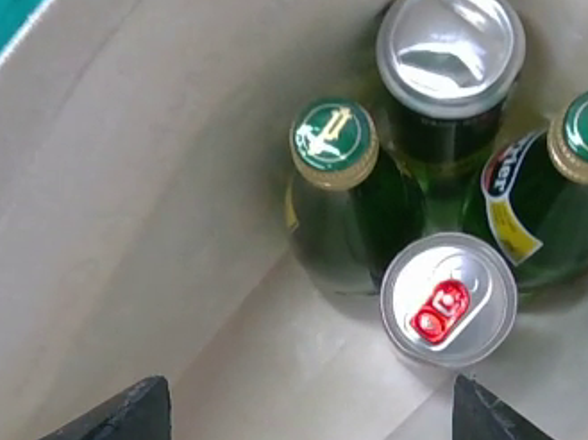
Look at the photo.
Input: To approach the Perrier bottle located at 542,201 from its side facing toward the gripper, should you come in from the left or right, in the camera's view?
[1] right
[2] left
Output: [2] left
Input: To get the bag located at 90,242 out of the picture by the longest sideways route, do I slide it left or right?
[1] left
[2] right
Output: [2] right
